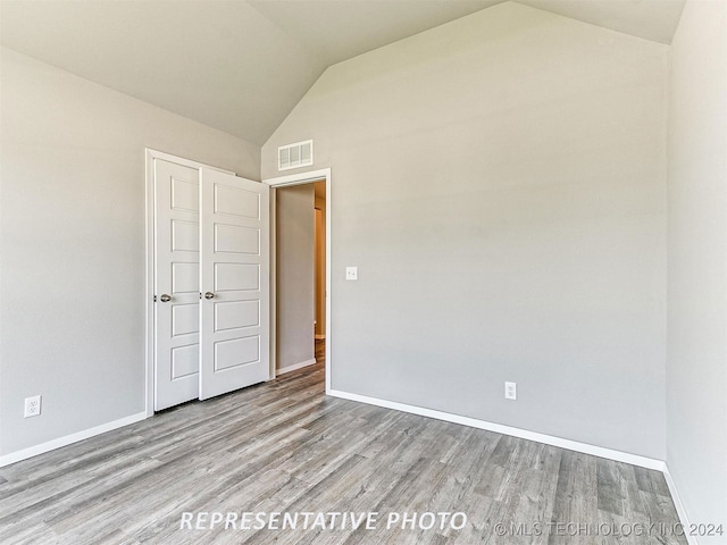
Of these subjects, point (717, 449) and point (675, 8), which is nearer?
point (717, 449)

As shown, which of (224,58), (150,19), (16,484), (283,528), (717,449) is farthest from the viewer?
(224,58)

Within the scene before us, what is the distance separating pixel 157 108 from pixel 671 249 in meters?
3.80

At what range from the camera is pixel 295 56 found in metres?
3.21

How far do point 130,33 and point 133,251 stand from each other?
1.53m

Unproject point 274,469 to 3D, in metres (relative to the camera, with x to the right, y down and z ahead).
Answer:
(-0.53, 1.18, 2.14)

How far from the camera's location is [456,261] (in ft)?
9.22

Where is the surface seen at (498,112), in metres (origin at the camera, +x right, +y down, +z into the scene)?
(0.99, -1.18, 2.64)

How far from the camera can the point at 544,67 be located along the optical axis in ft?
8.11

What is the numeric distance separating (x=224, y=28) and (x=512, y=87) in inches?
85.8

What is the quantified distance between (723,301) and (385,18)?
2.80 m

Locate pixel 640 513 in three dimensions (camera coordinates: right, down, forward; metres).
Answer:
(1.35, 1.18, 1.74)

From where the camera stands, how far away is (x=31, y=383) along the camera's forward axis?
2303 millimetres

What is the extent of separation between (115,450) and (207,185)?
2.16m

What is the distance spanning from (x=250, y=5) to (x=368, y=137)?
1302 mm

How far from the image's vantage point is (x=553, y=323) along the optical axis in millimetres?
2439

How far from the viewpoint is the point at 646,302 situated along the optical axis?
2162 millimetres

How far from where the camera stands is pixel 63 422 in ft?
8.03

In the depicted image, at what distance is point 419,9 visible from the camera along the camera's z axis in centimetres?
268

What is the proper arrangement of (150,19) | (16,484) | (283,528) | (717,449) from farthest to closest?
(150,19)
(16,484)
(283,528)
(717,449)

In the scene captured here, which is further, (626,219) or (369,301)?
(369,301)

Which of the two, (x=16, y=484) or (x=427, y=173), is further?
(x=427, y=173)

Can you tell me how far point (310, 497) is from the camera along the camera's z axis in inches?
73.9
